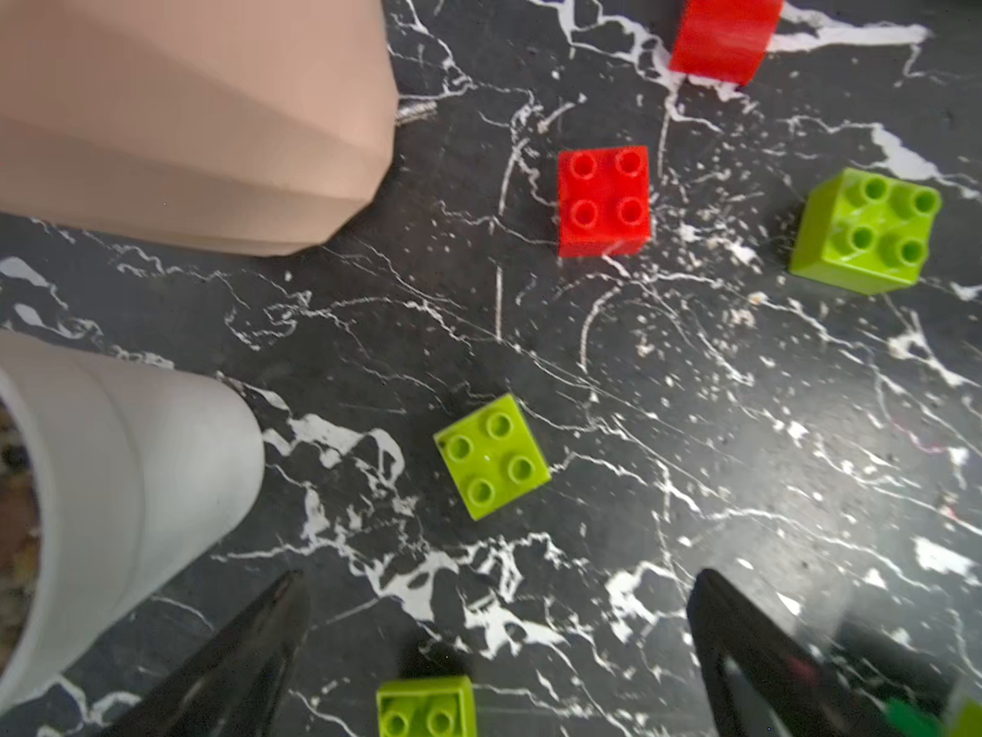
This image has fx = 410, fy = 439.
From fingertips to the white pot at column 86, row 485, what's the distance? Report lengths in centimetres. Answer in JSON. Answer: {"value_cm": 9.8}
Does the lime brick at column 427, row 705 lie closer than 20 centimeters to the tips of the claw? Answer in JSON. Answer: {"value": true}
